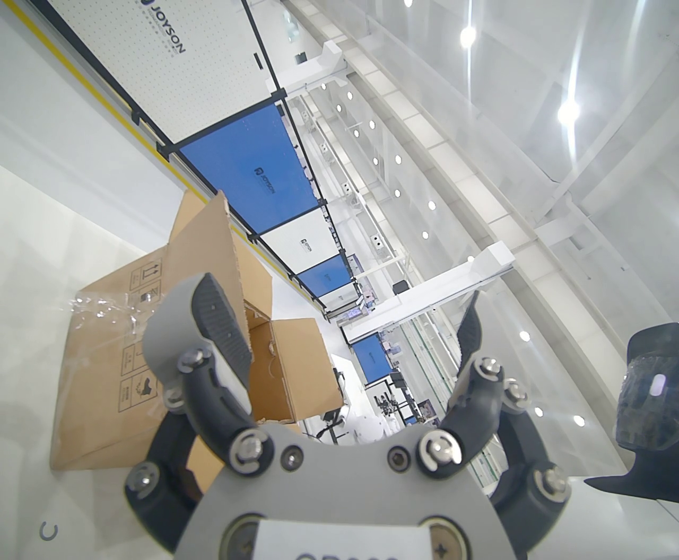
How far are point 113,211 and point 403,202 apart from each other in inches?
256.88

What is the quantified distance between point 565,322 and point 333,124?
7297 mm

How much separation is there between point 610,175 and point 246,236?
459.1 centimetres

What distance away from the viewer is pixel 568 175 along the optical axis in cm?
320.1

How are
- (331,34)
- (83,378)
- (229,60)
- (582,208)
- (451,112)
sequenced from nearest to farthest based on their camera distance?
(83,378) < (229,60) < (582,208) < (451,112) < (331,34)

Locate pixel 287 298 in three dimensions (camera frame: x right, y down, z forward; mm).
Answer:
(-924, 294, 4008)

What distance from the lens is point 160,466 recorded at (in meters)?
0.067

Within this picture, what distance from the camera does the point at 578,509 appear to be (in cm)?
30.1

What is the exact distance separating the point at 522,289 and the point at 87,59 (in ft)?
19.361

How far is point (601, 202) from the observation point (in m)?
2.997

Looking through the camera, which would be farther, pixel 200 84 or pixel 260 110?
pixel 260 110

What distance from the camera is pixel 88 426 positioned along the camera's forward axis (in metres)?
0.242

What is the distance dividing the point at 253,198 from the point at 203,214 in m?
2.944

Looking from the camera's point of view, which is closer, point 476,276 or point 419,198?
point 476,276

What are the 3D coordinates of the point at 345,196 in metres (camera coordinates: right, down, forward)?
(-0.019, -2.248, 6.776)

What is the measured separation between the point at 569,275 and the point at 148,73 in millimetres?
5531

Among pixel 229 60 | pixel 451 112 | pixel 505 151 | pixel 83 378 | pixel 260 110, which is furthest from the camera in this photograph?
pixel 451 112

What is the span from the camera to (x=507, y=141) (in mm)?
3827

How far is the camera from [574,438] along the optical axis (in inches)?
167.02

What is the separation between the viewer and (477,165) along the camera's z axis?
15.033ft

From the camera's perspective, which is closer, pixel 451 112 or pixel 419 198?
pixel 451 112

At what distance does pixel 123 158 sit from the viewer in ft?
5.203

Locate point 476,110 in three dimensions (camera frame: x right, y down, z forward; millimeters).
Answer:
(2161, -2822, 4064)
